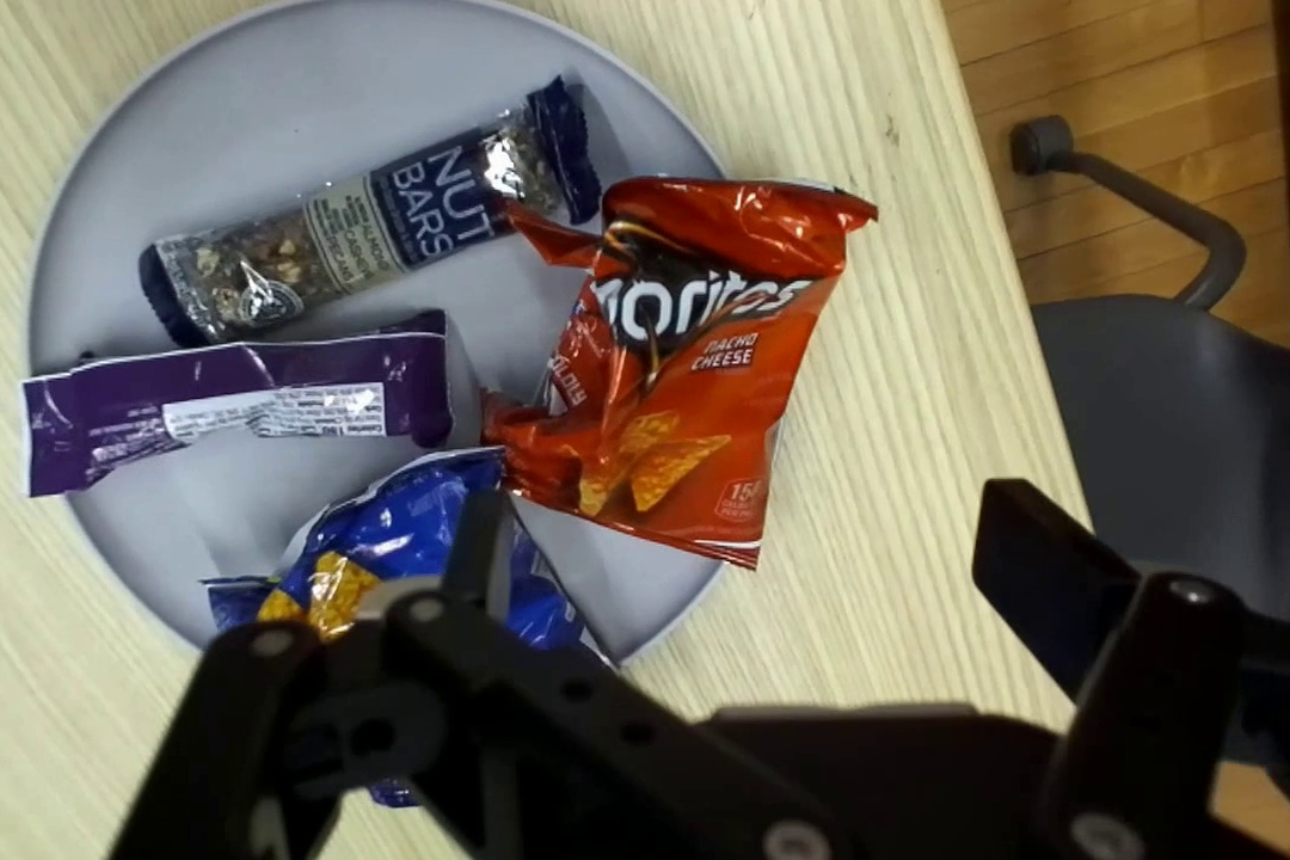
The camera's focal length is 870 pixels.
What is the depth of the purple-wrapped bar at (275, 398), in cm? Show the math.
Real span ≈ 14.4 cm
Opposite edges: (26, 429), (445, 377)
Span in pixels = √((445 − 26)² + (429 − 377)²) = 422 px
Depth = focal length × real span ÷ span in pixels = 870 × 14.4 ÷ 422 = 29.7 cm
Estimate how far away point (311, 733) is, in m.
0.102
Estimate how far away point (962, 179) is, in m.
0.310
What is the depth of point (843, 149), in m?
0.306
